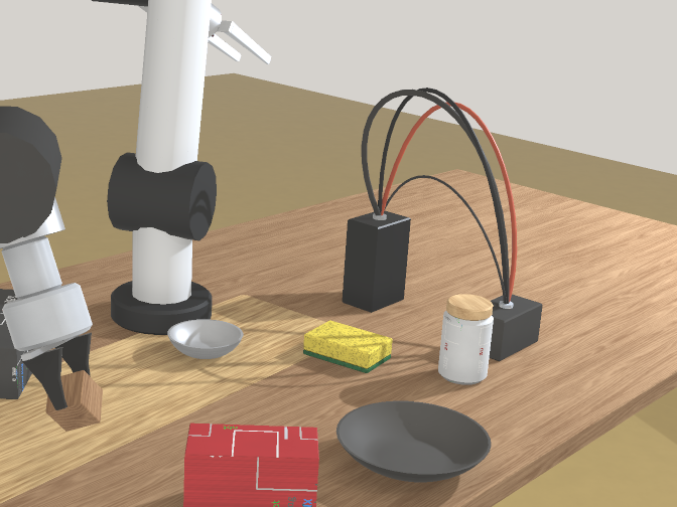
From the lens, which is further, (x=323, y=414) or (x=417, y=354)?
(x=417, y=354)

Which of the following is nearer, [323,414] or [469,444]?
[469,444]

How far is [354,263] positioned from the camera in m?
1.680

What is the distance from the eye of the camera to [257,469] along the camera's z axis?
43.24 inches

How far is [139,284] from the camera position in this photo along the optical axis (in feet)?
5.139

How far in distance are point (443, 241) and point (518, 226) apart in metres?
0.194

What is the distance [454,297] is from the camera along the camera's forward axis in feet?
4.812

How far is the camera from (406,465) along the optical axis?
1.247 meters

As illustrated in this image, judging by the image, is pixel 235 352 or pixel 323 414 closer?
pixel 323 414

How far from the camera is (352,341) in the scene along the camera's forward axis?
149.9 centimetres

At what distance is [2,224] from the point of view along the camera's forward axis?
106.9 cm

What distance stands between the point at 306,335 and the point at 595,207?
0.997 metres

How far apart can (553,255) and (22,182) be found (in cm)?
115.4

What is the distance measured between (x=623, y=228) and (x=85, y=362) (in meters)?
1.309

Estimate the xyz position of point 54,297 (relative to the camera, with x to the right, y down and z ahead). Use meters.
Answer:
(-0.269, 0.042, 1.089)

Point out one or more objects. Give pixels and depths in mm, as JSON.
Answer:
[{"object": "block", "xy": [78, 402], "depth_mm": 1100}, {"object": "jar", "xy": [465, 339], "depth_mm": 1437}, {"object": "sponge", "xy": [348, 346], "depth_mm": 1483}]

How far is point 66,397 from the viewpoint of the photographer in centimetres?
110.9

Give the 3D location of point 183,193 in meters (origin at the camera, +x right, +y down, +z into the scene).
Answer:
(-0.202, -0.078, 1.498)
